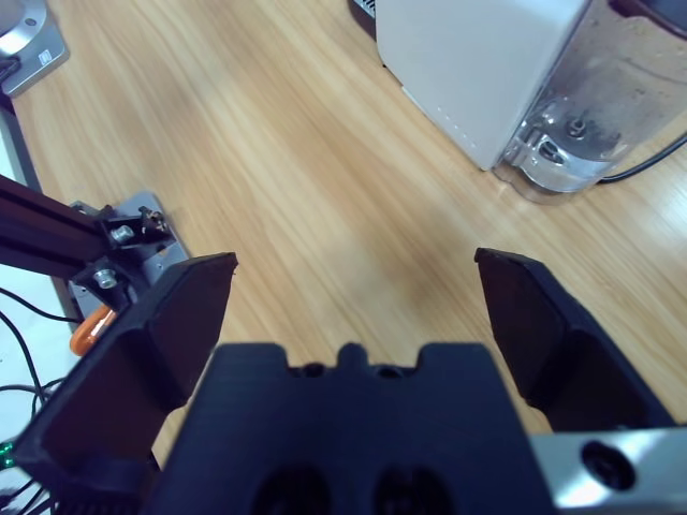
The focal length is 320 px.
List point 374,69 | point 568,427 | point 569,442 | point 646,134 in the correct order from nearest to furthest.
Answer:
point 569,442 < point 568,427 < point 646,134 < point 374,69

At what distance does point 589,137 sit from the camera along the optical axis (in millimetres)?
202

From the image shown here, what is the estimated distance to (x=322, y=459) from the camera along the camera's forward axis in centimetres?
4.3

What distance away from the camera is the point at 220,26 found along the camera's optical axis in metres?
0.373

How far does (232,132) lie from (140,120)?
114mm

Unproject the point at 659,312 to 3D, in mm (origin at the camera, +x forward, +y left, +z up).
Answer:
(251, -248, -33)

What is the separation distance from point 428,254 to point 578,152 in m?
0.128

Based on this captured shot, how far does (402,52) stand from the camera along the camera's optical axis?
290mm

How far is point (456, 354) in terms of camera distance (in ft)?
0.192

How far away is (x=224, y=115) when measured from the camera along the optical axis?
1.120 feet

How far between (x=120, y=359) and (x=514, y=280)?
10.4cm

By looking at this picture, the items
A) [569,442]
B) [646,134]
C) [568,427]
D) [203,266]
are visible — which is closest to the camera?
[569,442]

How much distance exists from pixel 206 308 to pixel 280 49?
1.196ft

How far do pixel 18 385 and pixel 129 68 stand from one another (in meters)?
0.367

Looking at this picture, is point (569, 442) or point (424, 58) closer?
point (569, 442)

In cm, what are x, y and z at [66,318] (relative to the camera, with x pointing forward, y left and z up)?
(30.7, 28.0, -4.5)

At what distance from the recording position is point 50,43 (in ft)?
1.274

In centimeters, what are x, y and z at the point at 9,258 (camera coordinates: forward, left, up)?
(20.6, 23.0, 0.9)

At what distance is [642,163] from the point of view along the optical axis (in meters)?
0.278

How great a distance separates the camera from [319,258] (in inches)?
11.50

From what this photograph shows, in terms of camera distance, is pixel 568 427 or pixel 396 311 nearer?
pixel 568 427

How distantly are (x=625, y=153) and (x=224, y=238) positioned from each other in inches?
12.77
